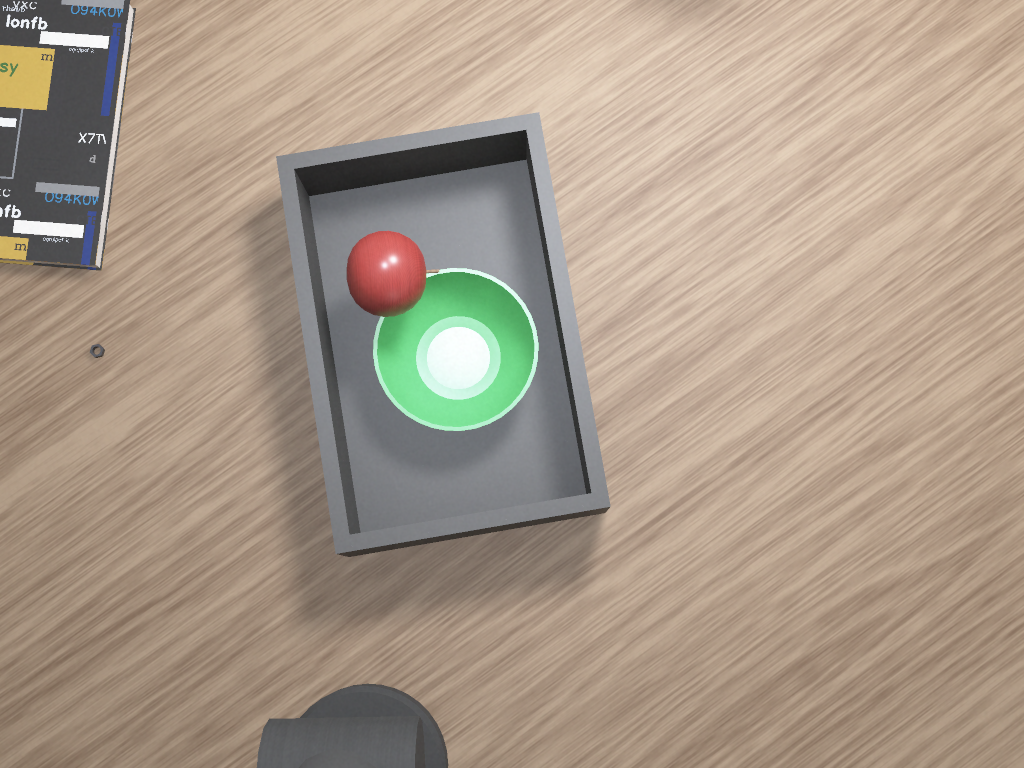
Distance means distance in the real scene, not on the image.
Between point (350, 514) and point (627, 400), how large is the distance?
0.233 metres

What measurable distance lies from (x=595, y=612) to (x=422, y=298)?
0.275 m

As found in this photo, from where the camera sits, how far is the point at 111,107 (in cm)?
111.5

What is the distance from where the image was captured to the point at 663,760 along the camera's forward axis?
41.32 inches

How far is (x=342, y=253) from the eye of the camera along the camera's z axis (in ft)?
3.640

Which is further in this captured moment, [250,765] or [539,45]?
[539,45]

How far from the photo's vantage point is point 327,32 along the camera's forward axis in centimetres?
114.1

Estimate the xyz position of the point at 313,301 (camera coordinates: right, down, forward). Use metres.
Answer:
(-0.146, -0.061, 1.030)

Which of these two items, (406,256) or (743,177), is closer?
(406,256)

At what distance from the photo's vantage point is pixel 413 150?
1051mm

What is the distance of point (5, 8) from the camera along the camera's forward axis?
112.9 centimetres

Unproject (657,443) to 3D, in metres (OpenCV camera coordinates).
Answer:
(0.113, 0.046, 1.086)

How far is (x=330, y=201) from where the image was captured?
1116 millimetres

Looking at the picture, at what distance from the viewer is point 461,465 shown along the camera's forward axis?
3.552 ft

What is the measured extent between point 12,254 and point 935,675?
78.2 centimetres

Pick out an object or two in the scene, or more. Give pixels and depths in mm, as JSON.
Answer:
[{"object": "bowl", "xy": [458, 351], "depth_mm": 1092}]

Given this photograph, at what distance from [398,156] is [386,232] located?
7.4 cm
